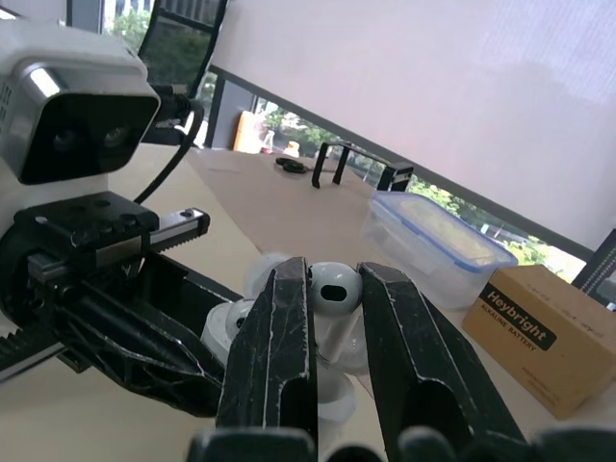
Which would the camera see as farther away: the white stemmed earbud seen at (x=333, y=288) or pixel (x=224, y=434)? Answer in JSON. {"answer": "white stemmed earbud seen at (x=333, y=288)"}
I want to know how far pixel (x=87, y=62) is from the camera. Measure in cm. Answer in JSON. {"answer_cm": 11.4}
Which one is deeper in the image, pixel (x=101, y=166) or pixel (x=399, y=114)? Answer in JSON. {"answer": "pixel (x=399, y=114)"}
